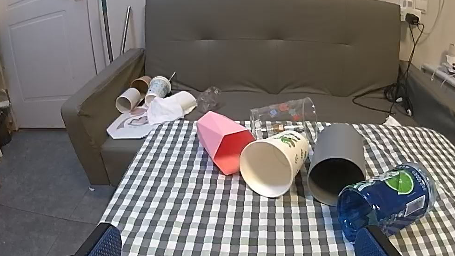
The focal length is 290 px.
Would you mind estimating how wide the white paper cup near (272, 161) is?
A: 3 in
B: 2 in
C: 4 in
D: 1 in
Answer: A
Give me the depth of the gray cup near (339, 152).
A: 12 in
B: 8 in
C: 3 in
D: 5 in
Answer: A
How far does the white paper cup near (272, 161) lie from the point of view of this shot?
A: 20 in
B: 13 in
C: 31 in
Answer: B
